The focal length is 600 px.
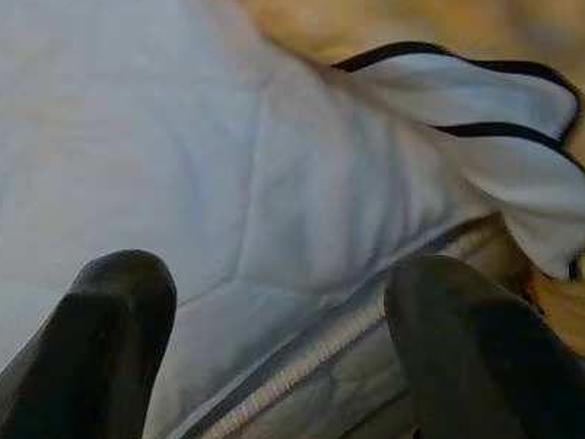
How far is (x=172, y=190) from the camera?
284 millimetres

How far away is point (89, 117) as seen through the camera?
0.29m

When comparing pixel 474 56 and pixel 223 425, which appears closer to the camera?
pixel 474 56

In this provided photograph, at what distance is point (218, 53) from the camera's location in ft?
0.96

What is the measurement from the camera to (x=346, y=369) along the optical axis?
35.0 centimetres

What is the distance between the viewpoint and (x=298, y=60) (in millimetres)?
289

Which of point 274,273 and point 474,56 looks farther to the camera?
point 274,273

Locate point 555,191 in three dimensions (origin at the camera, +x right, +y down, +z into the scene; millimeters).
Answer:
(111, -12, 266)

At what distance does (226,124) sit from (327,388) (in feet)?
0.55

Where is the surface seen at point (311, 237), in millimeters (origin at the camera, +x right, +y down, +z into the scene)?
(9, 9, 299)

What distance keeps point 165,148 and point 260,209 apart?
0.06m

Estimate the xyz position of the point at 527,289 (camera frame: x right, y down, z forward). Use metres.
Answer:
(0.132, 0.040, 0.352)

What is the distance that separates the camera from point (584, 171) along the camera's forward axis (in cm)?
26.4

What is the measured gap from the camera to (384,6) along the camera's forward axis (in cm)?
26.1

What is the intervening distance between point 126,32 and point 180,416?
0.20 m

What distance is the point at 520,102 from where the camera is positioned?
264 millimetres

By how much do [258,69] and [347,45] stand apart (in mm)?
50

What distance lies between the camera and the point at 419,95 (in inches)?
10.48

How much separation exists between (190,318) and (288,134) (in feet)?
0.33

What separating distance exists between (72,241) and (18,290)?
35 millimetres
